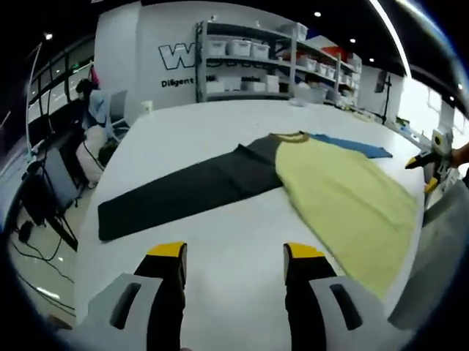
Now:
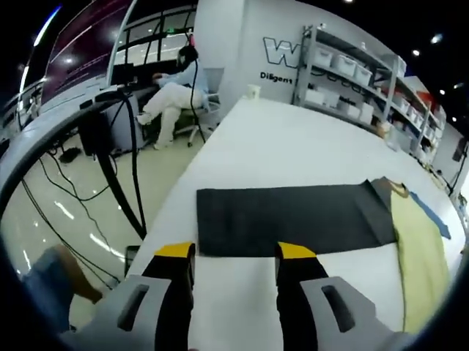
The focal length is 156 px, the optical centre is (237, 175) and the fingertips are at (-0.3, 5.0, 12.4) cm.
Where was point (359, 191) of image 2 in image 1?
[229, 157]
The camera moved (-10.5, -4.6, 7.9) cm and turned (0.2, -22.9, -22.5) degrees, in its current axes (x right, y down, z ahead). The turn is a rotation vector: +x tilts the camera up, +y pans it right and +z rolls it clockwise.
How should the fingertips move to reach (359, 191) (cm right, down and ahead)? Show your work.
In image 1: (229, 157)
Lens distortion: too large to triangulate
Depth by eye ~ 23.6 cm
Right of the camera ~ 24.0 cm
Down from the camera ~ 3.2 cm
Offset = (right, down, depth) - fingertips = (24.0, 3.2, 23.6) - (-0.3, 5.0, 12.4) = (24.3, -1.8, 11.2) cm
Would closing now pinch that exact spot? no
